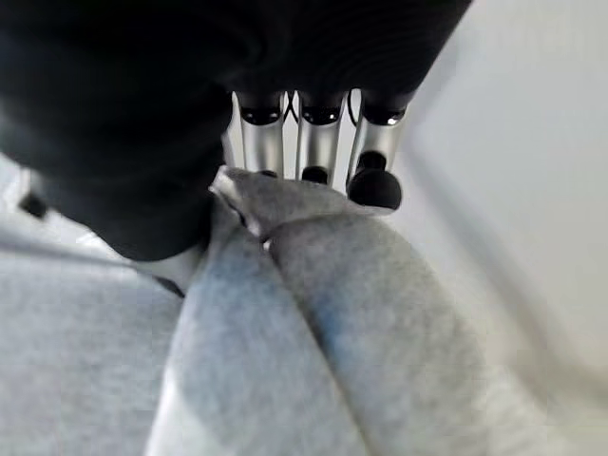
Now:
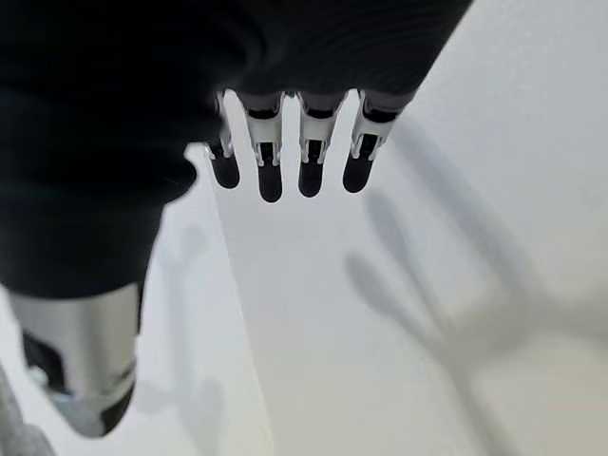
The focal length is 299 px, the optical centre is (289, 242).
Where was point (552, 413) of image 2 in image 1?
out of view
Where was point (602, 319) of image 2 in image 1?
out of view
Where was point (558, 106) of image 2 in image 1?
out of view
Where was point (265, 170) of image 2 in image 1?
moved
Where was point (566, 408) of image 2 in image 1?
out of view
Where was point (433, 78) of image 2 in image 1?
[477, 134]
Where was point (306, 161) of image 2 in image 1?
moved
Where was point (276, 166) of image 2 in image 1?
moved
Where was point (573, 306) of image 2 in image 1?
out of view
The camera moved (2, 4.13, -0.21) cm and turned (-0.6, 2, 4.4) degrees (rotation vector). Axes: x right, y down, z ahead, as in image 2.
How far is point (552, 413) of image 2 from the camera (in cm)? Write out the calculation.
Same point in image 1: out of view, so can't triangulate
Estimated depth ≈ 22.3 cm
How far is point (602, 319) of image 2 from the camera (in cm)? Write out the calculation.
Same point in image 1: out of view, so can't triangulate
Estimated depth ≈ 20.5 cm
